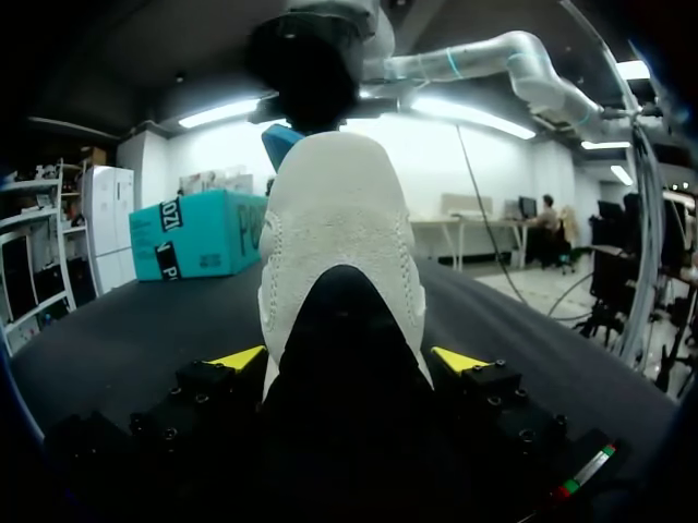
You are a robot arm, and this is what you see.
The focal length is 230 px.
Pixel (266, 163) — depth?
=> approx. 2.80 m
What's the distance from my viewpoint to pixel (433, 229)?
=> approx. 3.20 m
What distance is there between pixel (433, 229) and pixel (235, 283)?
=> approx. 3.25 m
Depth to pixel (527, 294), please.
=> approx. 2.04 m
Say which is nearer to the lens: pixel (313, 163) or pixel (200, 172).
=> pixel (313, 163)
